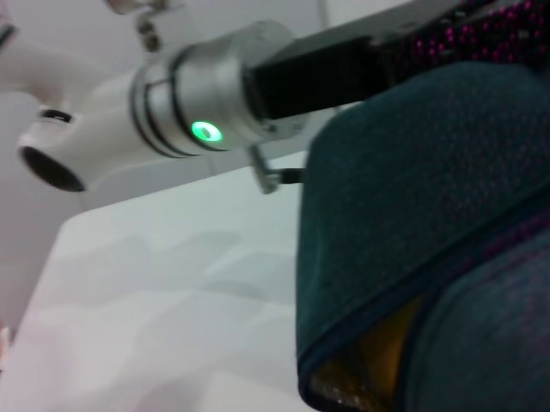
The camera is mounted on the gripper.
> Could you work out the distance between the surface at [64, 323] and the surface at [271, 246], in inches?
About 7.5 in.
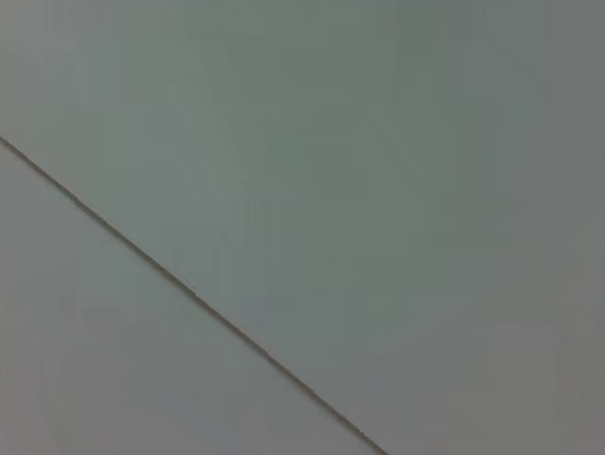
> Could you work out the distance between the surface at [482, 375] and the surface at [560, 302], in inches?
About 2.2 in.
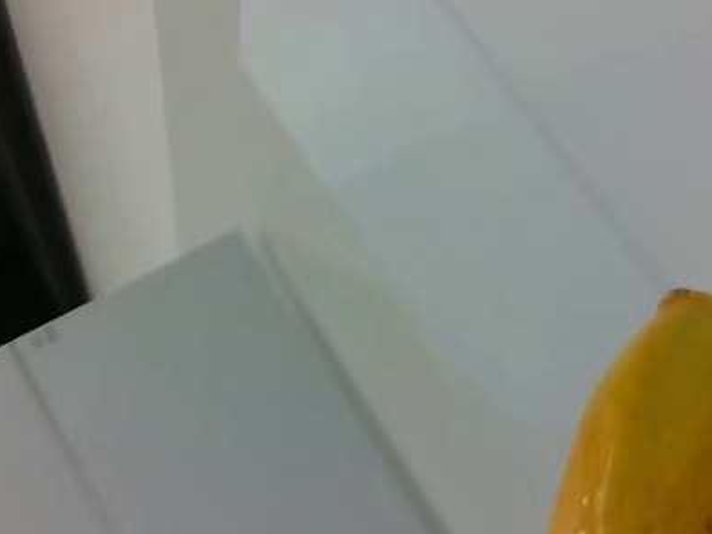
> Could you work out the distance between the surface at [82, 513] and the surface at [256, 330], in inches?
About 10.2 in.
